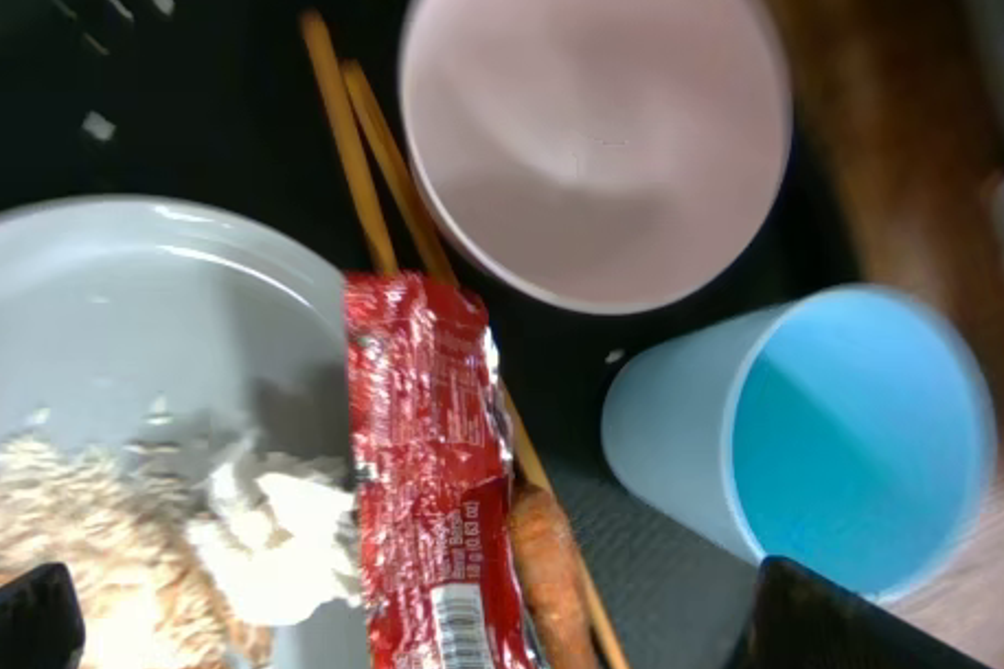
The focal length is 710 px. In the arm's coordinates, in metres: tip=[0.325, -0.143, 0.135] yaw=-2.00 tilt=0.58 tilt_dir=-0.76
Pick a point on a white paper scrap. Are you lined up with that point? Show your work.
White paper scrap: at (275, 549)
Spot straight below the gripper: (337, 500)
Gap right in the image ≈ -0.017 m
Gap up in the image ≈ -0.016 m
Image right, in the arm's axes = (cos(yaw), sin(yaw)) = (cos(-2.00), sin(-2.00)) = (-0.416, -0.909)
Image up, in the arm's axes = (-sin(yaw), cos(yaw)) = (0.909, -0.416)
Move = gap right * image right + gap up * image up = -0.017 * (-0.416, -0.909) + (-0.016) * (0.909, -0.416) = (-0.007, 0.022) m
New position = tip + move = (0.325, -0.143) + (-0.007, 0.022) = (0.318, -0.121) m
Distance to move = sqrt((-0.007)^2 + 0.022^2) = 0.023 m
Lined up (within 0.02 m)? 0.023 >= 0.02, so no
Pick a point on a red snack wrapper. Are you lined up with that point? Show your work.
Red snack wrapper: at (437, 499)
Spot straight below the gripper: (337, 500)
Gap right in the image ≈ 0.026 m
Gap up in the image ≈ 0.002 m
Image right, in the arm's axes = (cos(yaw), sin(yaw)) = (cos(-2.00), sin(-2.00)) = (-0.416, -0.909)
Image up, in the arm's axes = (-sin(yaw), cos(yaw)) = (0.909, -0.416)
Move = gap right * image right + gap up * image up = 0.026 * (-0.416, -0.909) + 0.002 * (0.909, -0.416) = (-0.009, -0.024) m
New position = tip + move = (0.325, -0.143) + (-0.009, -0.024) = (0.316, -0.167) m
Distance to move = sqrt((-0.009)^2 + (-0.024)^2) = 0.026 m
Lined up (within 0.02 m)? 0.026 >= 0.02, so no
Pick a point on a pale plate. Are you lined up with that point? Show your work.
Pale plate: at (47, 327)
Spot straight below the gripper: (337, 500)
Gap right in the image ≈ -0.085 m
Gap up in the image ≈ 0.048 m
Image right, in the arm's axes = (cos(yaw), sin(yaw)) = (cos(-2.00), sin(-2.00)) = (-0.416, -0.909)
Image up, in the arm's axes = (-sin(yaw), cos(yaw)) = (0.909, -0.416)
Move = gap right * image right + gap up * image up = -0.085 * (-0.416, -0.909) + 0.048 * (0.909, -0.416) = (0.079, 0.057) m
New position = tip + move = (0.325, -0.143) + (0.079, 0.057) = (0.404, -0.086) m
Distance to move = sqrt(0.079^2 + 0.057^2) = 0.097 m
Lined up (within 0.02 m)? 0.097 >= 0.02, so no
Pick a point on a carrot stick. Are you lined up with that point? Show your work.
Carrot stick: at (564, 608)
Spot straight below the gripper: (337, 500)
Gap right in the image ≈ 0.071 m
Gap up in the image ≈ -0.036 m
Image right, in the arm's axes = (cos(yaw), sin(yaw)) = (cos(-2.00), sin(-2.00)) = (-0.416, -0.909)
Image up, in the arm's axes = (-sin(yaw), cos(yaw)) = (0.909, -0.416)
Move = gap right * image right + gap up * image up = 0.071 * (-0.416, -0.909) + (-0.036) * (0.909, -0.416) = (-0.062, -0.050) m
New position = tip + move = (0.325, -0.143) + (-0.062, -0.050) = (0.263, -0.193) m
Distance to move = sqrt((-0.062)^2 + (-0.050)^2) = 0.080 m
Lined up (within 0.02 m)? 0.080 >= 0.02, so no
